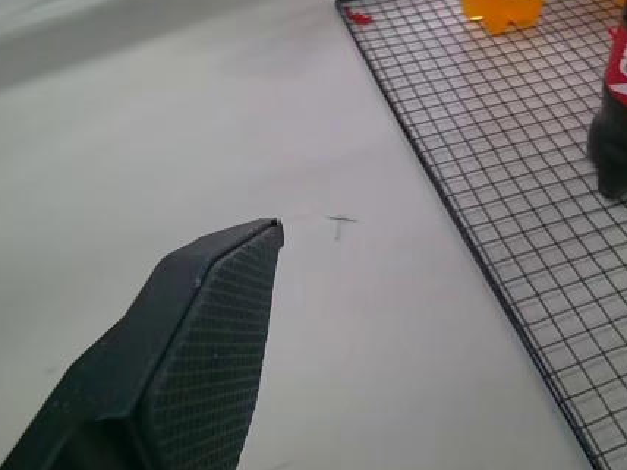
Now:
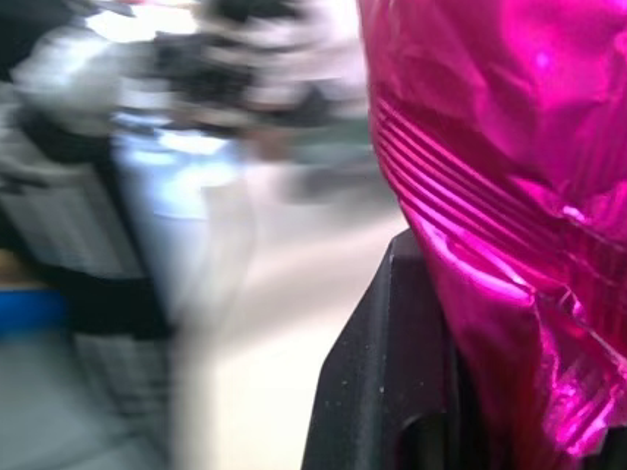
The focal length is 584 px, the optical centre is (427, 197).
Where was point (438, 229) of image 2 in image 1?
moved
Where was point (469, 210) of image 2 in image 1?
moved
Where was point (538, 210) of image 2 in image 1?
moved
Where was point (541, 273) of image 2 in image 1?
moved
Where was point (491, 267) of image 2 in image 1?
moved
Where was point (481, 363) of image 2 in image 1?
moved
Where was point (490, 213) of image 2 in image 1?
moved
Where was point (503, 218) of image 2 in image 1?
moved
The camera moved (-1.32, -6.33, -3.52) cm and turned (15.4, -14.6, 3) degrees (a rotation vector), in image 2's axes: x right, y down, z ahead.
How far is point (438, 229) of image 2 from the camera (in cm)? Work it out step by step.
Match in image 1: it moved, so can't triangulate
Depth by eye ≈ 6.4 cm
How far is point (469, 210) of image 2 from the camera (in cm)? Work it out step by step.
Match in image 1: it moved, so can't triangulate
Depth by eye ≈ 6.2 cm
